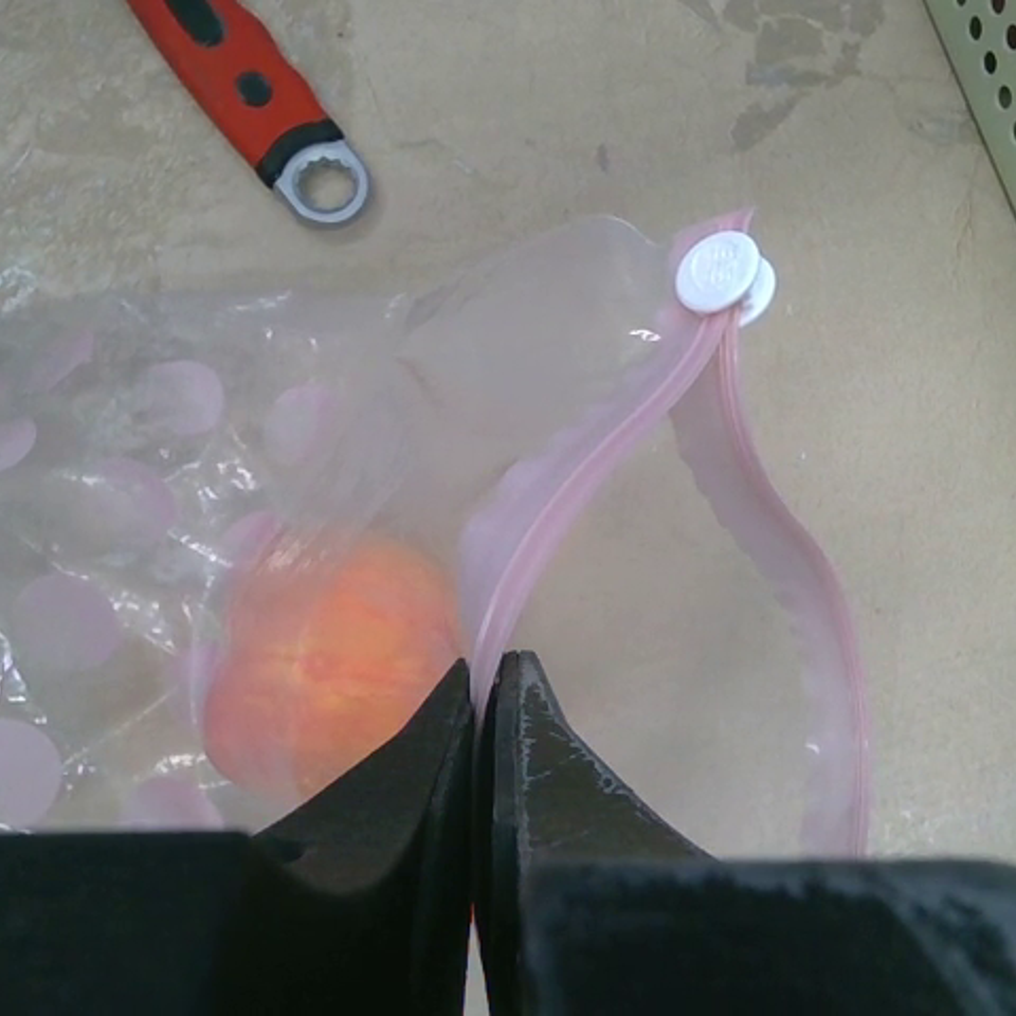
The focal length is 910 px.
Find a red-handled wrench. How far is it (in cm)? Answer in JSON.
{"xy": [219, 47], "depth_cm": 32.0}
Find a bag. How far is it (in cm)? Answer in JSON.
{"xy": [68, 587], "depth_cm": 29.3}
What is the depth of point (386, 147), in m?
0.34
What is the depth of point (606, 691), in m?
0.33
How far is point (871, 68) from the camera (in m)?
0.37
